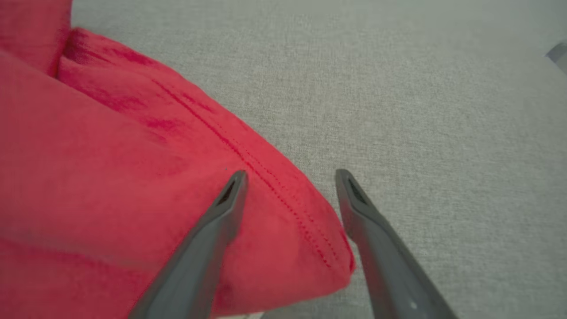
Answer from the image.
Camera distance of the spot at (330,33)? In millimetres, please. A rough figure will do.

202 mm

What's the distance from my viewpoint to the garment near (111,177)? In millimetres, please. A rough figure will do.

94 mm

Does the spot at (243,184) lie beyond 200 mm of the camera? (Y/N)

N

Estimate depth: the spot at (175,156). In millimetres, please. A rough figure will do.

113 mm

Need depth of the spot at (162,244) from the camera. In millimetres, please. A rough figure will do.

86 mm

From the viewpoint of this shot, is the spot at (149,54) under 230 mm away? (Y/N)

Y

